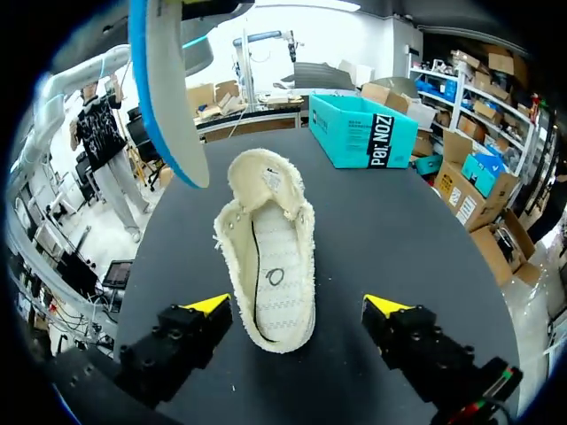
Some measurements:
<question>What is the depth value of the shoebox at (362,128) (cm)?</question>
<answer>about 35.1 centimetres</answer>
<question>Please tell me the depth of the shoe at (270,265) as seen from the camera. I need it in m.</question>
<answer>about 0.223 metres</answer>
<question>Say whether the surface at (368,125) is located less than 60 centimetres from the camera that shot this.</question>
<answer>yep</answer>
